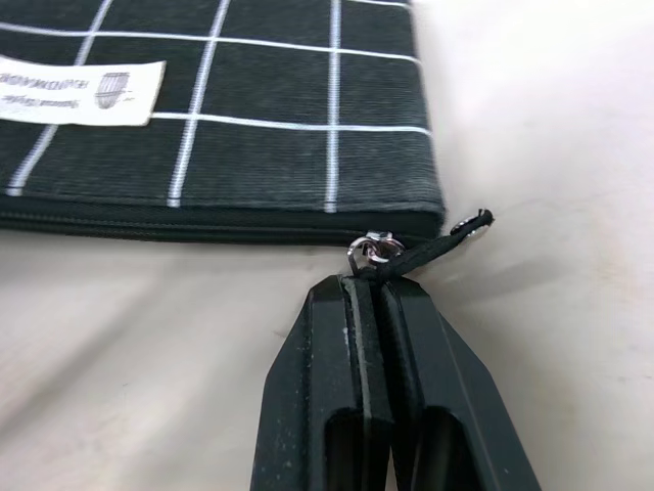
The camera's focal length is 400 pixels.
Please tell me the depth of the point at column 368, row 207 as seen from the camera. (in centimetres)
9.7 centimetres
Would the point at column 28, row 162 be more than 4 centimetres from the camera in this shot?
yep
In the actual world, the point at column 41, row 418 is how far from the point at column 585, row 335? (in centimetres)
12.8 centimetres
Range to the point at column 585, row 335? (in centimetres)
9.8 centimetres
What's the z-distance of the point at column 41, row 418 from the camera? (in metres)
0.089 metres
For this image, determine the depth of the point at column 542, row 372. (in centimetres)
9.4 centimetres
